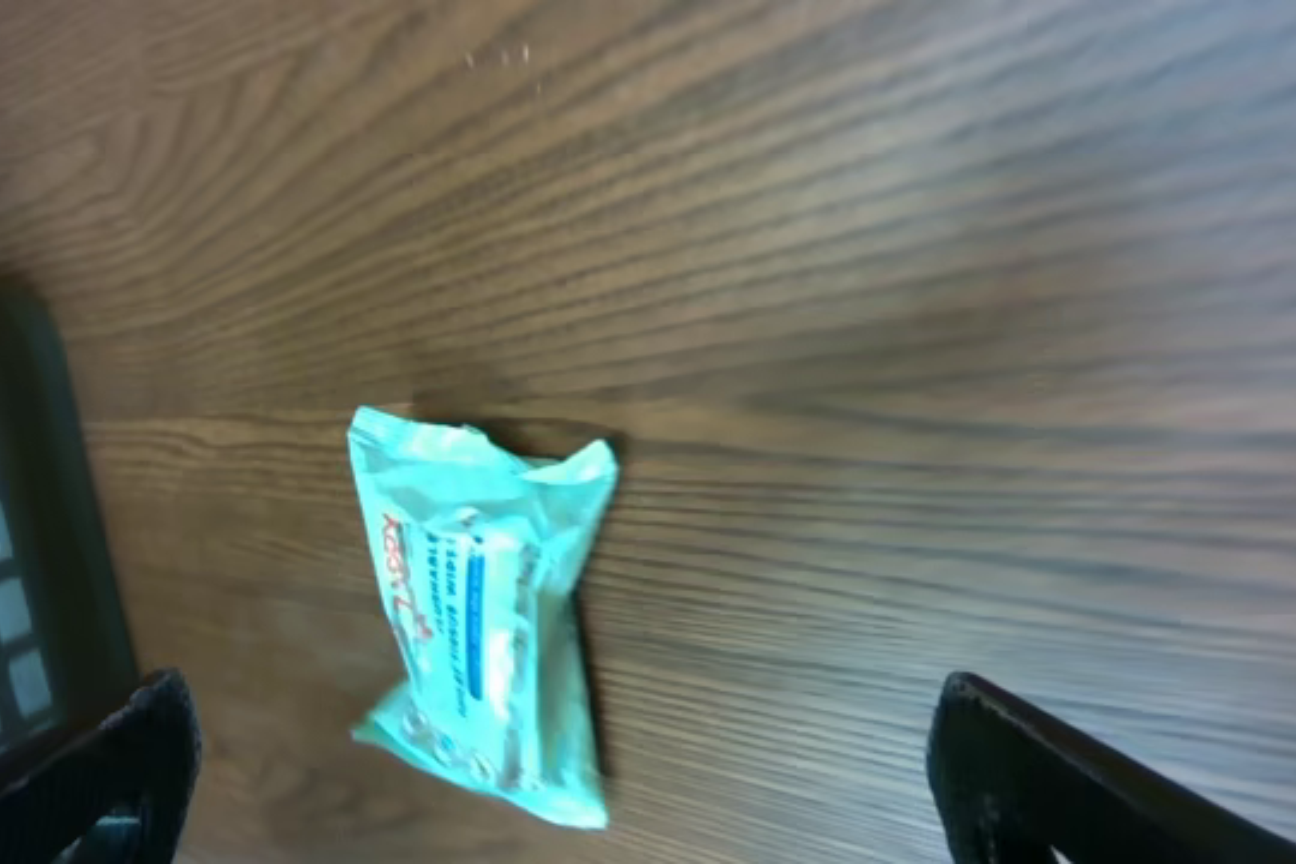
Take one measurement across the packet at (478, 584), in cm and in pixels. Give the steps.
Physical size ≈ 10.9 cm
Edges: (473, 790), (483, 435)
Apparent size = √((483 - 473)² + (790 - 435)²) = 355 px
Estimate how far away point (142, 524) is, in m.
0.371
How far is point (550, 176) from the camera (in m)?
0.218
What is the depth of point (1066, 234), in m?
0.160
